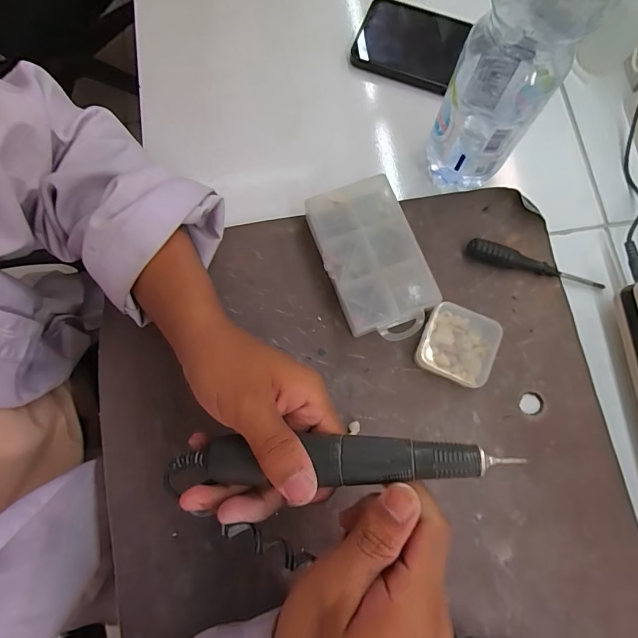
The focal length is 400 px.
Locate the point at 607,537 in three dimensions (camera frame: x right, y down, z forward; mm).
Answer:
(212, 160, 297)

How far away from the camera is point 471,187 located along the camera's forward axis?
35.5 cm

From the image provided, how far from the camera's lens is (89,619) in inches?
18.16

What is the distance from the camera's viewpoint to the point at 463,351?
313 millimetres

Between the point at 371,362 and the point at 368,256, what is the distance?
3.41 inches

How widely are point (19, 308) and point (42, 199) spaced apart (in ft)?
0.265

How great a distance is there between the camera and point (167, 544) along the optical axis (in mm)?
299

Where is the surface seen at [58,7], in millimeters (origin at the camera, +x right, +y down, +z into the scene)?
(-722, -864, 1123)

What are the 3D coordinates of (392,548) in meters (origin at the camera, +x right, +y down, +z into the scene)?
(0.034, 0.108, 0.190)

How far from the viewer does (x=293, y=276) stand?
346 mm

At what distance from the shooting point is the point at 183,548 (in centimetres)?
29.5

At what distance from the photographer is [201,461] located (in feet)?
0.765

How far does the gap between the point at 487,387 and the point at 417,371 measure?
57 millimetres

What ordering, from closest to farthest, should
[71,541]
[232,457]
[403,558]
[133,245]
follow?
[403,558] → [232,457] → [133,245] → [71,541]

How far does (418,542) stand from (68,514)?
28.9 centimetres

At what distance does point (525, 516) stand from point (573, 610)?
0.221 ft

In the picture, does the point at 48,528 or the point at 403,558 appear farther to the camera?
the point at 48,528

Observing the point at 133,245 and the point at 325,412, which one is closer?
the point at 325,412

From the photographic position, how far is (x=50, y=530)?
0.311 metres

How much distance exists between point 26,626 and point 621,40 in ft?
2.159

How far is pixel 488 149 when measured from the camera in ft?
0.979

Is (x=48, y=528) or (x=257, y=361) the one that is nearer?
(x=257, y=361)

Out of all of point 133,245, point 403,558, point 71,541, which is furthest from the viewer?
point 71,541
